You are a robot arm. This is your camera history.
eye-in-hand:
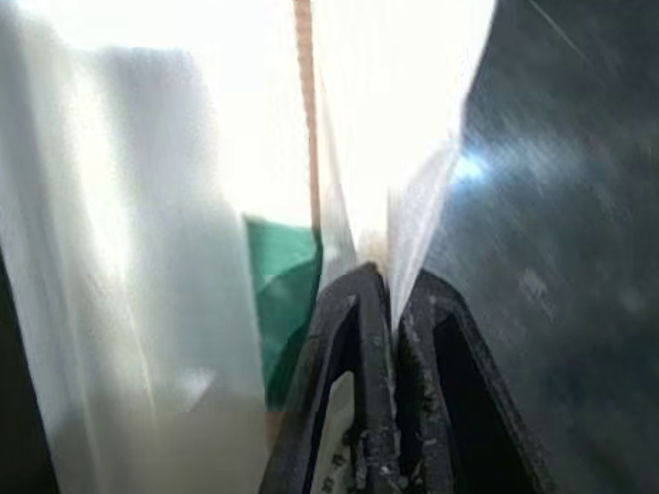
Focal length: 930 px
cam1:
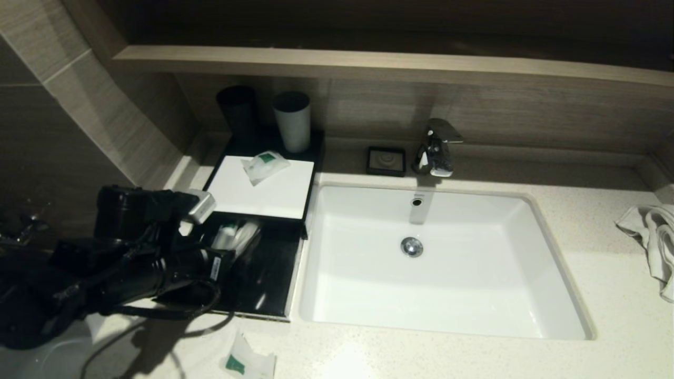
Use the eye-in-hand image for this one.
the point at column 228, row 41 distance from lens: 14 cm
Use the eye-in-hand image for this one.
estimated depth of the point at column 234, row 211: 14 cm
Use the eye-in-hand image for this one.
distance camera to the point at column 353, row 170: 13 cm
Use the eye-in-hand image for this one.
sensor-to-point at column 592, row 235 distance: 16 cm
